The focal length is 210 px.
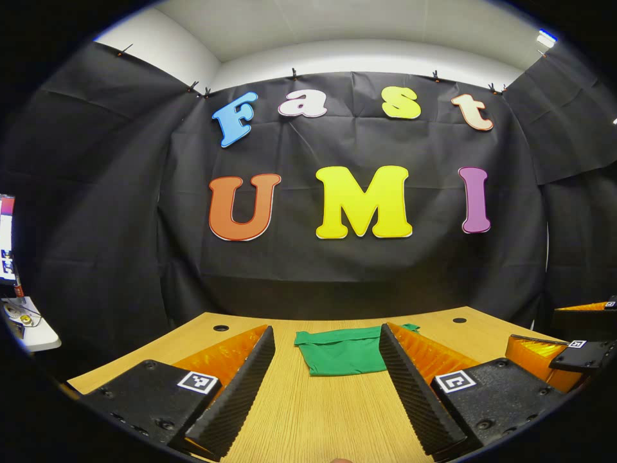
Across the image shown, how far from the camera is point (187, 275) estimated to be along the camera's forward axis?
78.7 centimetres

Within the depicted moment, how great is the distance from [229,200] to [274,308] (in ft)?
1.72

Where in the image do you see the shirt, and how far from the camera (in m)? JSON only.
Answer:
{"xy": [340, 351], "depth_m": 0.460}

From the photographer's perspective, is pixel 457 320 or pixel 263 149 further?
pixel 263 149

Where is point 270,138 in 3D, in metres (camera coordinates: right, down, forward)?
(-0.179, -0.464, 0.819)

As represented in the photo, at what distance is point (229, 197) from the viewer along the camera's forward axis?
0.80 metres

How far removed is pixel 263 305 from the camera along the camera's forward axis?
0.75 meters

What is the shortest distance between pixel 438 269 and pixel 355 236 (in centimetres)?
38.7

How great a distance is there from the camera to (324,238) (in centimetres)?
74.6

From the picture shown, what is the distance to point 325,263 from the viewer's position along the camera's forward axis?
2.434ft

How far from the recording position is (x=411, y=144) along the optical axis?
734 mm

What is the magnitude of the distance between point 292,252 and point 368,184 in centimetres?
40.7

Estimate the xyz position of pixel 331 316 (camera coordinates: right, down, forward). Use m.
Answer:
(0.083, 0.370, 0.729)

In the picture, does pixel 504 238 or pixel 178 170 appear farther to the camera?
pixel 178 170

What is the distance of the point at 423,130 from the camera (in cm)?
73.5

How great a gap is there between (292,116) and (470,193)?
2.864 ft

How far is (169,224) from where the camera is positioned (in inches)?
30.95
